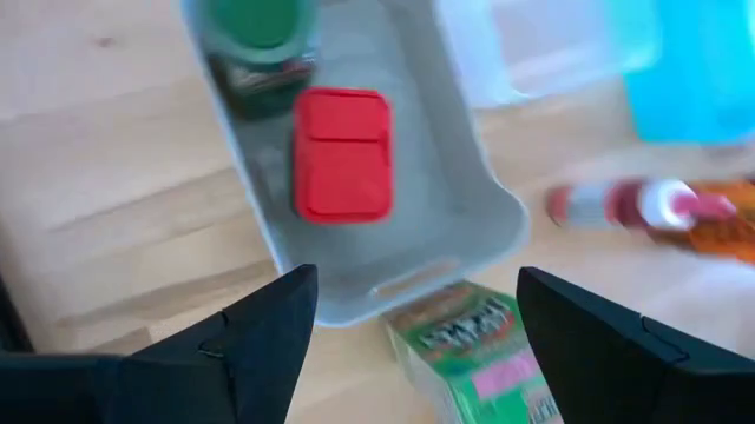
Planning a pinch grasp: is the red box @ 342,154 narrower than the 30mm finger gap?
[A] Yes [B] No
B
which is deeper the green-capped jar or the grey bin
[A] the grey bin [B] the green-capped jar
A
Next, the distance between the green box @ 478,345 and the red-capped bottle @ 619,205.
[A] 144mm [B] 213mm
A
Figure out whether the red-capped bottle or the green box @ 478,345 is nearer the camera.
[A] the green box [B] the red-capped bottle
A
